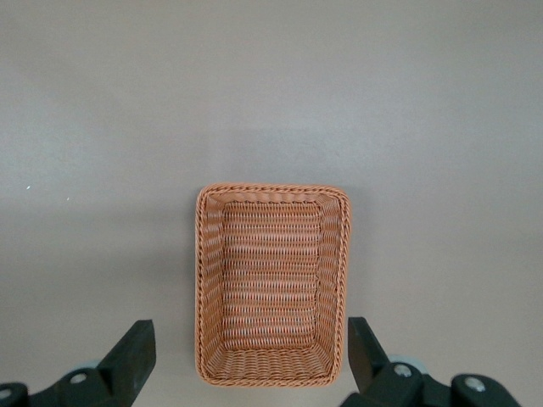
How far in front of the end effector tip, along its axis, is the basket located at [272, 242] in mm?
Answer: ~416 mm
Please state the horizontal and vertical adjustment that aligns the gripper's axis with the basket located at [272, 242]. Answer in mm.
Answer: right 13 mm, down 55 mm
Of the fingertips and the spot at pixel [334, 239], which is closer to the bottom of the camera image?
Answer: the fingertips
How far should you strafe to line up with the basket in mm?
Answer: right 13 mm
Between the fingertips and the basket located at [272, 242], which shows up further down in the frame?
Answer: the fingertips
